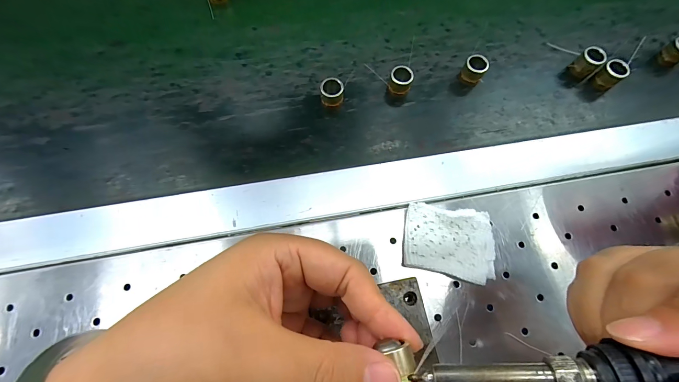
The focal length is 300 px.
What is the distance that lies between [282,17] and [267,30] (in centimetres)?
2.2

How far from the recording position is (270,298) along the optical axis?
12.6 cm

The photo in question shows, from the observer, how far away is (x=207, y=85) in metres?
0.27

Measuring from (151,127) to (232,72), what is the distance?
8.6 centimetres

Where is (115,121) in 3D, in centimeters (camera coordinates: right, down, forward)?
(-19.5, -6.0, 25.7)

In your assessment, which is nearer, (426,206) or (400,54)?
(426,206)

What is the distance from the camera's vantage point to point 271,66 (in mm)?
280

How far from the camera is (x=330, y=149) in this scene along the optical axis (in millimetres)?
253

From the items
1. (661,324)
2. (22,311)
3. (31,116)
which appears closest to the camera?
(661,324)

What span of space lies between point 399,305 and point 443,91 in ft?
0.64

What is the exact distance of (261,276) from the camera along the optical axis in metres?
0.13

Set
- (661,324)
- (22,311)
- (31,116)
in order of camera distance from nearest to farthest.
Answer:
(661,324) → (22,311) → (31,116)

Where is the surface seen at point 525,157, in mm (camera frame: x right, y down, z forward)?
(212, -38, 336)

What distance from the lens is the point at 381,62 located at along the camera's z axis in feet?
0.93

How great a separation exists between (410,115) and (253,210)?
0.703 feet

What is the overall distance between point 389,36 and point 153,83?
0.751ft

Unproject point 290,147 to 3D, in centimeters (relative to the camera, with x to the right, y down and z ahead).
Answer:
(-4.2, -3.7, 25.4)

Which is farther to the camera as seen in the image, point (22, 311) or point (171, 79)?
point (171, 79)

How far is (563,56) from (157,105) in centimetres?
38.7

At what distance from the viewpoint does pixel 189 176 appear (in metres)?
0.24

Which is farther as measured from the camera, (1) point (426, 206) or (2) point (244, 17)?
(2) point (244, 17)

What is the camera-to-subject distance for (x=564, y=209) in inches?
9.30

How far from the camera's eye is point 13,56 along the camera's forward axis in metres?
0.28
